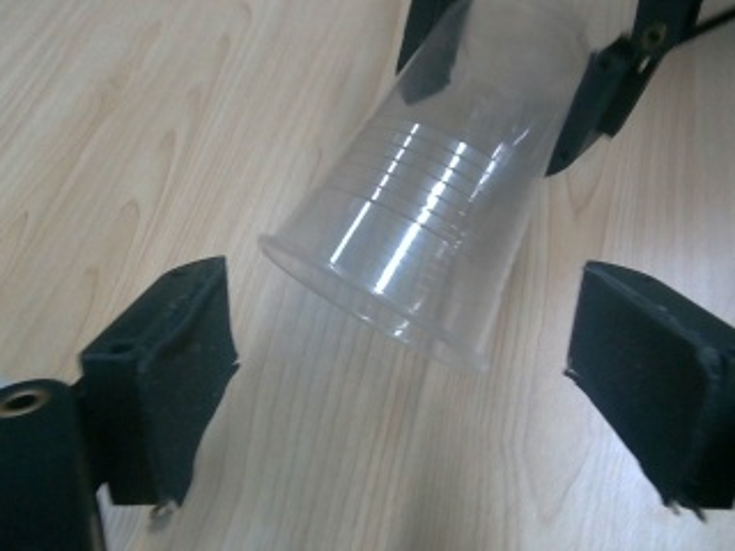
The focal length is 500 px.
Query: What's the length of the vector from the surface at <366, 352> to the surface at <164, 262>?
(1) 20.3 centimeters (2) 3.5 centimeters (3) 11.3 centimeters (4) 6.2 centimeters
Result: 3
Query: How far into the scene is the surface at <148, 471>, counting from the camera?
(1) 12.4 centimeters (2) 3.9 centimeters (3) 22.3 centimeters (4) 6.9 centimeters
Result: 4
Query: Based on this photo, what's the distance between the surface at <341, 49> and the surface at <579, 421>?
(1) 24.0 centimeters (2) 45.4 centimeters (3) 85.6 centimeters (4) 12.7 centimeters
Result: 1
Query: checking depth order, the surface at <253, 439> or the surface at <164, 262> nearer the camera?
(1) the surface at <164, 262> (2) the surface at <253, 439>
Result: 2
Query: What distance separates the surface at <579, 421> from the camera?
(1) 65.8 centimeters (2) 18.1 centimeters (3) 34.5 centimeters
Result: 2
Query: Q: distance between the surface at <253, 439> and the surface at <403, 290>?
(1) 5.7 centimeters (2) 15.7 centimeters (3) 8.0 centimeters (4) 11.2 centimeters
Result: 4
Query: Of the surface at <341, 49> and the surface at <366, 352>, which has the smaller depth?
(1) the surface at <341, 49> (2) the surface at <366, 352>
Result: 2
